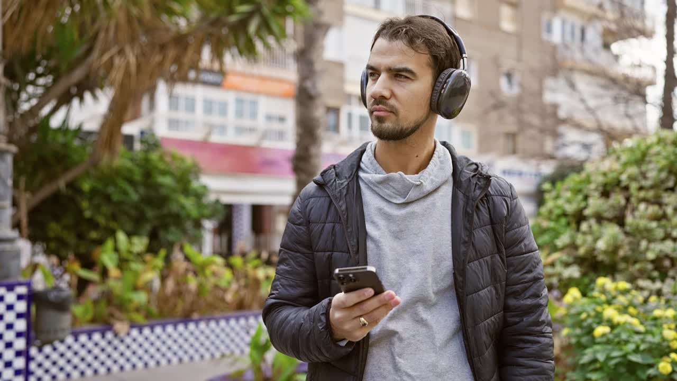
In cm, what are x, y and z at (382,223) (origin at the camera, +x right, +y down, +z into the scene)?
(12, 9, 175)

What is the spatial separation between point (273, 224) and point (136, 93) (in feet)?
41.7

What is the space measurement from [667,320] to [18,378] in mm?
4347

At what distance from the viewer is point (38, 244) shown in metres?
9.37

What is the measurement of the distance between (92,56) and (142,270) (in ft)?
8.29

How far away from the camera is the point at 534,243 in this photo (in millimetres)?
1899

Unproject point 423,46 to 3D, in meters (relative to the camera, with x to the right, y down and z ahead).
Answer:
(0.23, -0.40, 1.74)

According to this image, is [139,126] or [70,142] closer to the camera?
[70,142]

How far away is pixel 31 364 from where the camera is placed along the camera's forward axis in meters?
5.70

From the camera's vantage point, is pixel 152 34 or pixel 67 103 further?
pixel 67 103

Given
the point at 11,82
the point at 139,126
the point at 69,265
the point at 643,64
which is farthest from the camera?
the point at 139,126

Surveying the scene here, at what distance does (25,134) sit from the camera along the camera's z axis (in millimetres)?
7820

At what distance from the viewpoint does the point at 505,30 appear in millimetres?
27547

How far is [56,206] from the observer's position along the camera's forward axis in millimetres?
8930

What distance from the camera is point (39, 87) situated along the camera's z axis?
8.38 metres

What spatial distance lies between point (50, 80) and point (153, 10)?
7.13ft

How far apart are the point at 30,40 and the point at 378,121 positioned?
6194mm

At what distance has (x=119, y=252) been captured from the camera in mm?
7016

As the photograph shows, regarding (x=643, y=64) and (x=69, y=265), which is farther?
(x=643, y=64)

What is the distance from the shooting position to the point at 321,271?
1.75 metres

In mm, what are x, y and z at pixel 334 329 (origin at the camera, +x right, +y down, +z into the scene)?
(-11, 345, 1559)

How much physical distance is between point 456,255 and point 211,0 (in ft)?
20.3

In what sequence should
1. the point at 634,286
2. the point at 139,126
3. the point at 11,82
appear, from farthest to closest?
the point at 139,126 → the point at 11,82 → the point at 634,286
